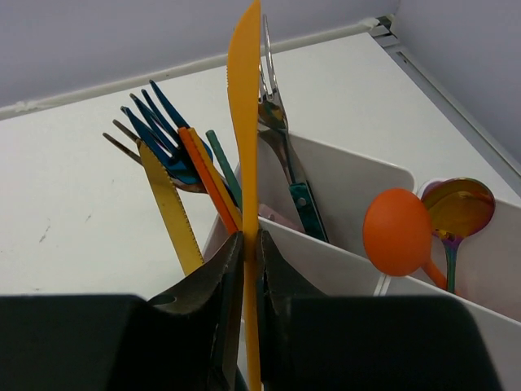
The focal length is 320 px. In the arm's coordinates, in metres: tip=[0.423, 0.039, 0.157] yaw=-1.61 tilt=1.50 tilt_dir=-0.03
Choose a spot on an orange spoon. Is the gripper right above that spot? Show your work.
Orange spoon: at (396, 221)
Going straight down, the gripper lands at: (250, 239)
Offset right in the image ≈ 0.067 m
Offset up in the image ≈ 0.004 m
Image right, in the arm's axes = (cos(yaw), sin(yaw)) = (cos(-1.61), sin(-1.61)) = (-0.039, -0.999)
Image up, in the arm's axes = (-sin(yaw), cos(yaw)) = (0.999, -0.039)
Move = offset right * image right + offset up * image up = 0.067 * (-0.039, -0.999) + 0.004 * (0.999, -0.039) = (0.001, -0.067) m
Goal = tip + move = (0.423, 0.039) + (0.001, -0.067) = (0.424, -0.028) m
Distance to move = sqrt(0.001^2 + (-0.067)^2) = 0.067 m
Lined up (within 0.02 m)? 0.067 >= 0.02, so no
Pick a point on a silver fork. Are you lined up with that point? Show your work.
Silver fork: at (272, 120)
Going straight down, the gripper lands at: (250, 239)
Offset right in the image ≈ 0.012 m
Offset up in the image ≈ 0.068 m
Image right, in the arm's axes = (cos(yaw), sin(yaw)) = (cos(-1.61), sin(-1.61)) = (-0.039, -0.999)
Image up, in the arm's axes = (-sin(yaw), cos(yaw)) = (0.999, -0.039)
Move = offset right * image right + offset up * image up = 0.012 * (-0.039, -0.999) + 0.068 * (0.999, -0.039) = (0.067, -0.015) m
Goal = tip + move = (0.423, 0.039) + (0.067, -0.015) = (0.490, 0.024) m
Distance to move = sqrt(0.067^2 + (-0.015)^2) = 0.069 m
Lined up (within 0.02 m)? 0.069 >= 0.02, so no
